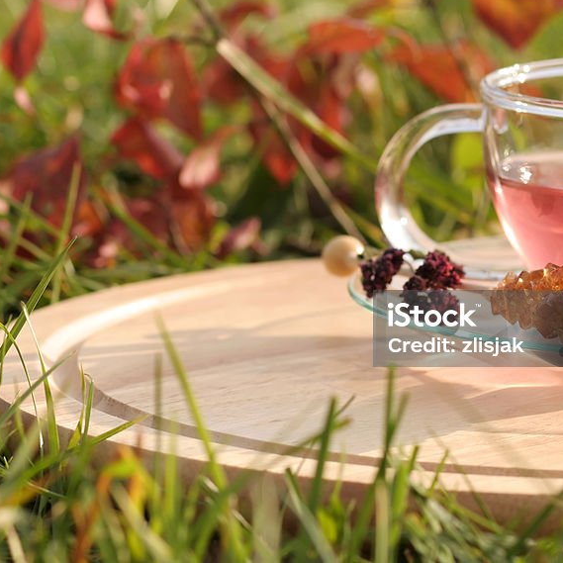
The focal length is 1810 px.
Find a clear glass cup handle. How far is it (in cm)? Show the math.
Location: (398, 171)
Edges: (398, 245), (438, 106)
Size in pixels = sqrt((438 - 398)**2 + (245 - 106)**2) = 145 px
True size ~ 4.3 cm
Distance from the camera = focal length * true size / size in pixels = 1810 * 4.3 / 145 = 53.7 cm
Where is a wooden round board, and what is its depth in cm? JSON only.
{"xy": [316, 361], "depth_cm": 48.5}
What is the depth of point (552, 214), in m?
0.487
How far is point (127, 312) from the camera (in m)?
0.537
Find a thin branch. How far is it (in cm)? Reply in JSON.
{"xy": [218, 35], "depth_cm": 62.7}
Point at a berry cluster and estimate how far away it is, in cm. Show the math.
Location: (417, 282)
Edges: (362, 273), (464, 272)
Size in pixels = sqrt((464 - 362)**2 + (273 - 272)**2) = 102 px
True size ~ 2.8 cm
Distance from the camera = focal length * true size / size in pixels = 1810 * 2.8 / 102 = 49.7 cm
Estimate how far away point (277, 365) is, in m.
0.482
